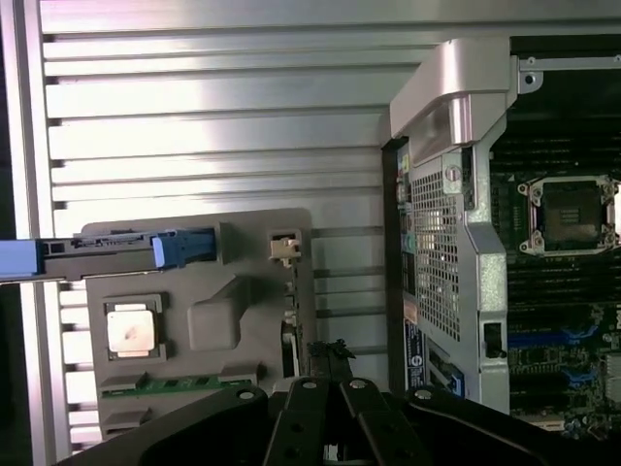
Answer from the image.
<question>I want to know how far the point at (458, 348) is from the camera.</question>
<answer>The camera is 24.0 centimetres from the point at (458, 348).</answer>
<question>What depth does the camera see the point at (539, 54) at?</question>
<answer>The point at (539, 54) sits about 21.0 centimetres away.</answer>
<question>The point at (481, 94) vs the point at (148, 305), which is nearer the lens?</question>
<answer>The point at (481, 94) sits closer.</answer>
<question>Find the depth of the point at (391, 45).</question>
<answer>The point at (391, 45) sits about 37.1 centimetres away.</answer>
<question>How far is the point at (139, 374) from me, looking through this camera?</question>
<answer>That's 36.5 centimetres.</answer>
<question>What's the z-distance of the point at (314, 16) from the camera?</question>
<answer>Roughly 36.9 centimetres.</answer>
